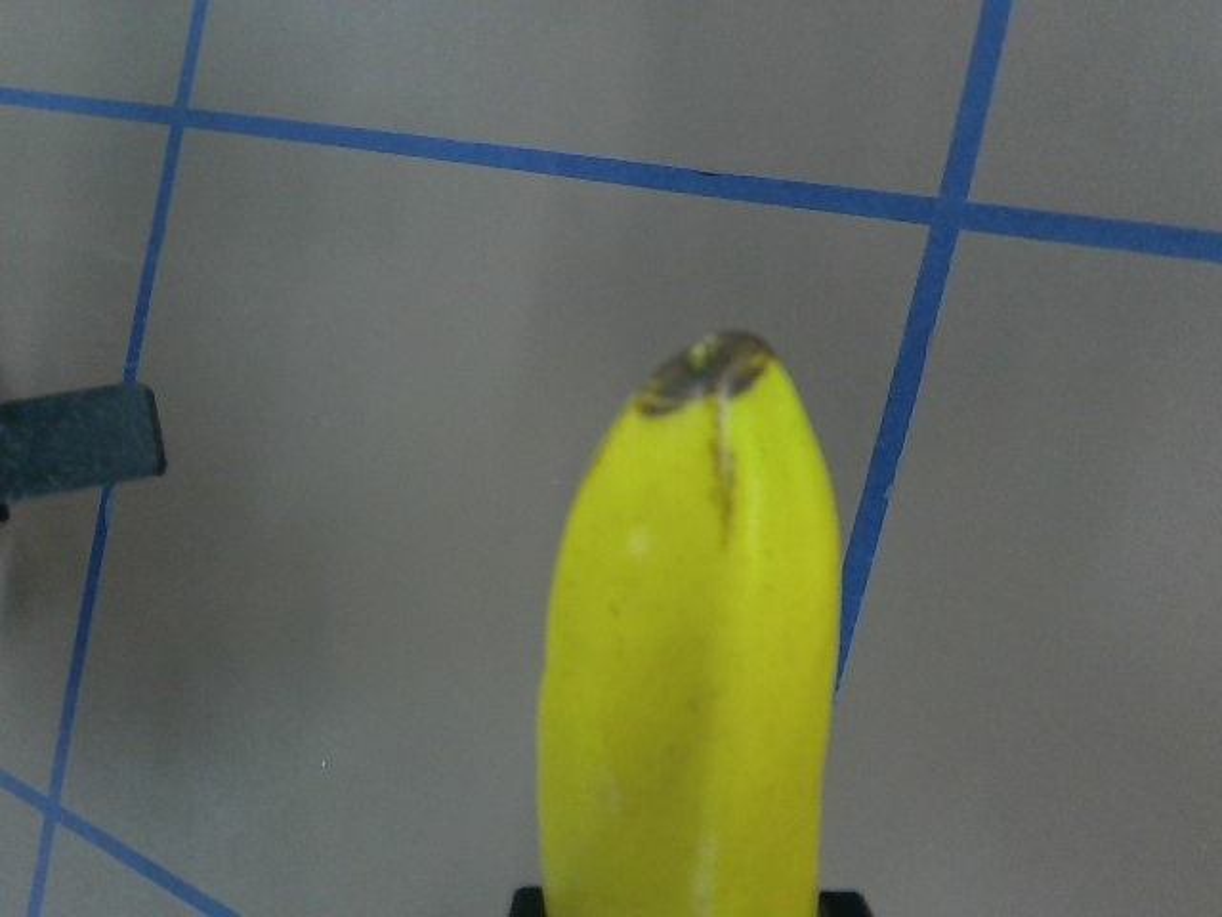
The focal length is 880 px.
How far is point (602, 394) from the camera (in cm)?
37.3
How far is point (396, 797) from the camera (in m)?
0.412
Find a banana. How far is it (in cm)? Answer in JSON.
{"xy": [694, 616], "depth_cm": 11.3}
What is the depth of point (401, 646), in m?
0.412
